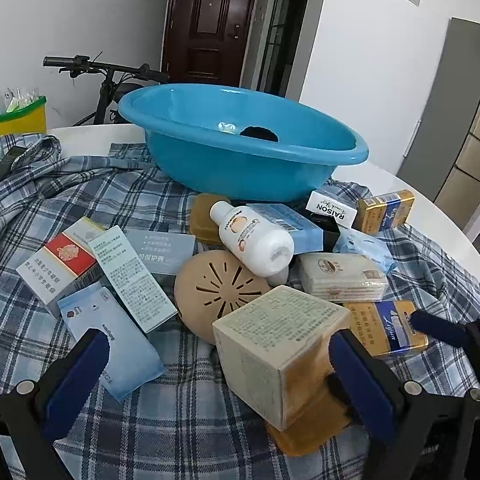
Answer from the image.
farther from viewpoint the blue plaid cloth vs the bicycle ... bicycle
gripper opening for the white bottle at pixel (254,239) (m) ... 0.036
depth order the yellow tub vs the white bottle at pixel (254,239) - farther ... yellow tub
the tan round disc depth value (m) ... 0.200
